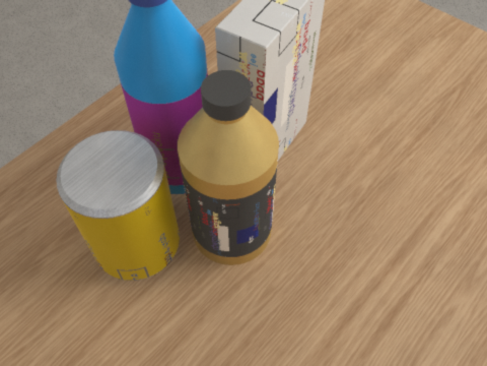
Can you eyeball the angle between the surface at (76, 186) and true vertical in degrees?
90°.
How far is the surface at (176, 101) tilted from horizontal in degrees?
89°.
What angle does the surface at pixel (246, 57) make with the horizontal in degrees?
90°.
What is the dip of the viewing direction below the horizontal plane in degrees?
56°.
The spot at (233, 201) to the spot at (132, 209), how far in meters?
0.07 m.
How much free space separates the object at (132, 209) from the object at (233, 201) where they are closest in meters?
0.01 m.
